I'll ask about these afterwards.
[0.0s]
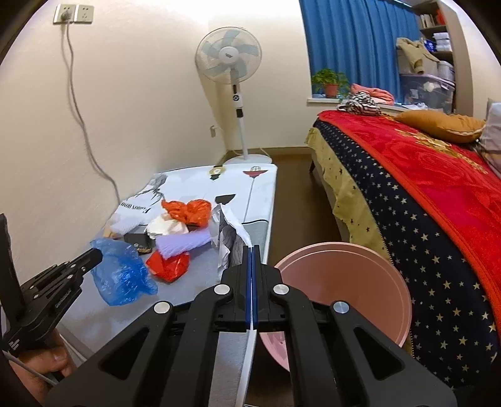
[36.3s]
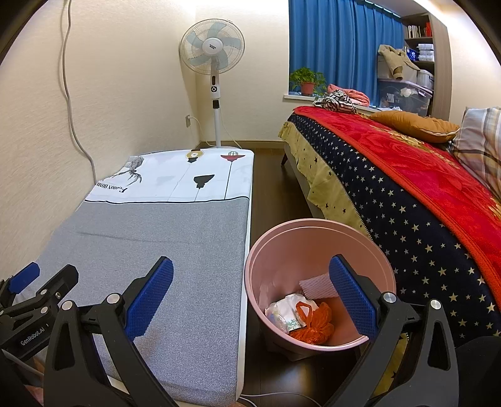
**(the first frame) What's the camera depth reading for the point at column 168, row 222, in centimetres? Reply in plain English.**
Roughly 40.5 cm from the viewpoint.

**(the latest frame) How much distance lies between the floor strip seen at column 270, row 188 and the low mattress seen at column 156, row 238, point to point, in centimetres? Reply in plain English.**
Somewhere around 93.8 cm.

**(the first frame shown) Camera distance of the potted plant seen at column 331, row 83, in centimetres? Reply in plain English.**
It's 139.8 cm away.

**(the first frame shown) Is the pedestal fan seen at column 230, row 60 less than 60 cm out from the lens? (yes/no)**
No.

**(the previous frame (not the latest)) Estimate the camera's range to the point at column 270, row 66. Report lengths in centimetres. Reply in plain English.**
That's 122.9 cm.

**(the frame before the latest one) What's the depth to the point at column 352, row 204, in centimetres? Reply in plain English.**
Approximately 47.6 cm.

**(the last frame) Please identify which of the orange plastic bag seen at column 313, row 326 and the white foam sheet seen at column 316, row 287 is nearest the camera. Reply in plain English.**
The orange plastic bag is nearer.

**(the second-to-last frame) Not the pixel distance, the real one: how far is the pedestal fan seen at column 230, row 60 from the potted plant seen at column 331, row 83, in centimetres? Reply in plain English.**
~98.6 cm

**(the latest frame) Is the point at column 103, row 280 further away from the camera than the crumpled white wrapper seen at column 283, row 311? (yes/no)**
No.

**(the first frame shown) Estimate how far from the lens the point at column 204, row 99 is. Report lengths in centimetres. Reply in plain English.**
118.5 cm or so.

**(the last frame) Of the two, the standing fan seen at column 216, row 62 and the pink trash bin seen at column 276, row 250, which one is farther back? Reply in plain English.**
My answer is the standing fan.

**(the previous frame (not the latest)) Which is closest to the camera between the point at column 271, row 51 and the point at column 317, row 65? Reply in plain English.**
The point at column 271, row 51 is nearer.

